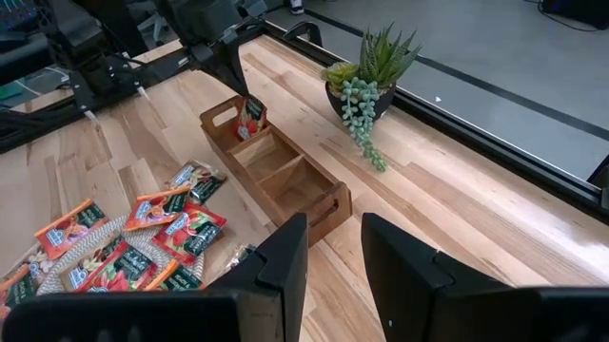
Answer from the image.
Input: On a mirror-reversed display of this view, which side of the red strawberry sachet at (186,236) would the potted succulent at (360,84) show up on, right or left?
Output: left
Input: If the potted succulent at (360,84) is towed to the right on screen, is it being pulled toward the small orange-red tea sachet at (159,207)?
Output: no
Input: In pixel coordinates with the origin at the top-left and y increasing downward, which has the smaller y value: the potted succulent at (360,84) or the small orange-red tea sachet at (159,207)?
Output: the potted succulent
